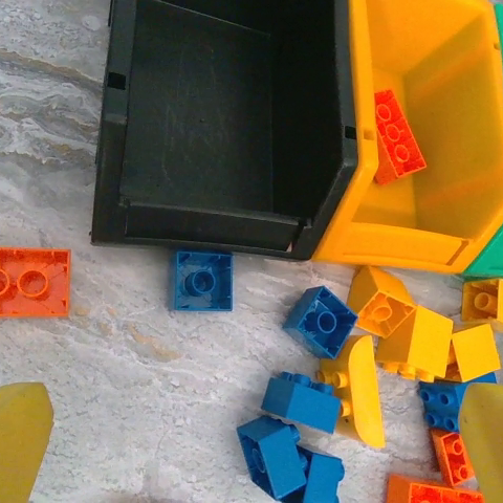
If you sort the blue lego seen at column 320, row 322 and the small blue brick seen at column 200, row 278 by x ascending, which is at index 0, the blue lego seen at column 320, row 322 or the small blue brick seen at column 200, row 278?
The small blue brick
If we keep only the pixel columns to the right of the blue lego seen at column 320, row 322's center, is the small blue brick seen at column 200, row 278's center kept?
No
